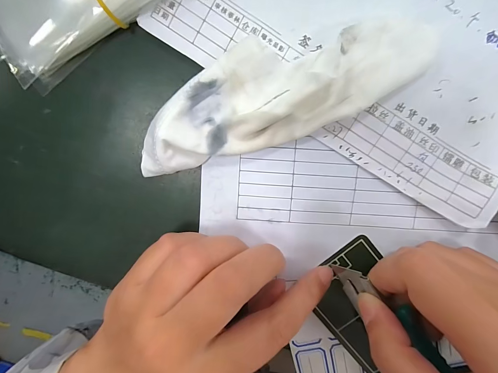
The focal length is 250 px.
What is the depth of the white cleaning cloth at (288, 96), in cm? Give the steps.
Endpoints: (150, 123), (437, 46)
Physical size ≈ 14.8 cm
Size in the image = √((437 − 150)² + (123 − 46)²) = 297 px
Distance from the camera = focal length × physical size / size in the image = 250 × 14.8 / 297 = 12.5 cm
